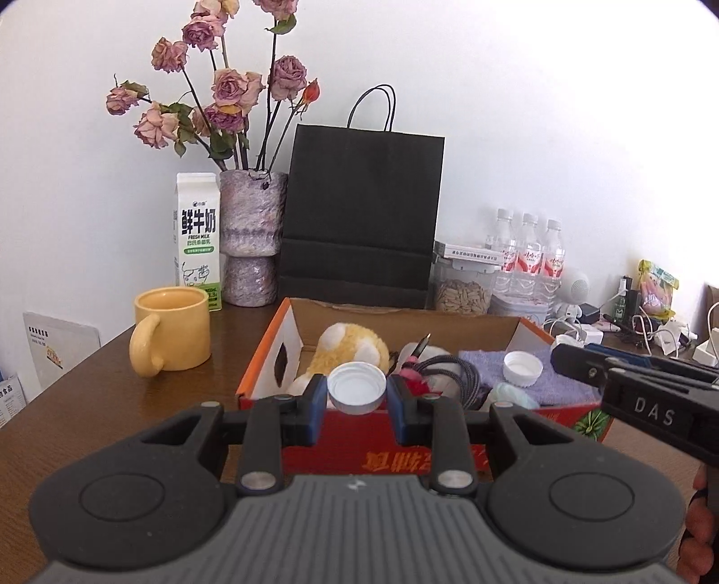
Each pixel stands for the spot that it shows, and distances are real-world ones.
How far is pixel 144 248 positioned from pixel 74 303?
33.5 cm

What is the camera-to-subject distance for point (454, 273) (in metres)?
0.567

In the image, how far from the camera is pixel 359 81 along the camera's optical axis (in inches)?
22.49

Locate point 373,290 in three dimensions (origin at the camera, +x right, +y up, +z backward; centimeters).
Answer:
(2.7, 1.7, -57.6)

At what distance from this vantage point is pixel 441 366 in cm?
30.8

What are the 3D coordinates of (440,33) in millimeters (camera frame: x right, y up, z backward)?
(177, 572, -533)

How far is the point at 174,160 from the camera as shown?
612 mm

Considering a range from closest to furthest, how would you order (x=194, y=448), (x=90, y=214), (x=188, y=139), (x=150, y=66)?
(x=194, y=448) → (x=188, y=139) → (x=150, y=66) → (x=90, y=214)

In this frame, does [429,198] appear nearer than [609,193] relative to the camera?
Yes

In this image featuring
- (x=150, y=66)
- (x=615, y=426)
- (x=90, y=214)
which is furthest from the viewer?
(x=90, y=214)

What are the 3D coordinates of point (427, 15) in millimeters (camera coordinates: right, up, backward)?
(150, 617, -519)

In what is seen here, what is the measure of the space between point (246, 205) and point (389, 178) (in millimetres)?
242

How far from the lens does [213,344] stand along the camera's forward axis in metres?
0.427

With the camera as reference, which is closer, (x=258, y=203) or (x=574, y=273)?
(x=258, y=203)

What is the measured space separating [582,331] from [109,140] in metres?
1.153

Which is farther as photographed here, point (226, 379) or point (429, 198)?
point (429, 198)

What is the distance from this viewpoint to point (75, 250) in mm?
663

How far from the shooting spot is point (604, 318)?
0.677 meters

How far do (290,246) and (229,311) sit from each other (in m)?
0.156

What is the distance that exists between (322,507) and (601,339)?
71.1cm

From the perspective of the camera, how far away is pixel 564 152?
23.68 inches

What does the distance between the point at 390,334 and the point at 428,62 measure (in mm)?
560

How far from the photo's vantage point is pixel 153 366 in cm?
30.5
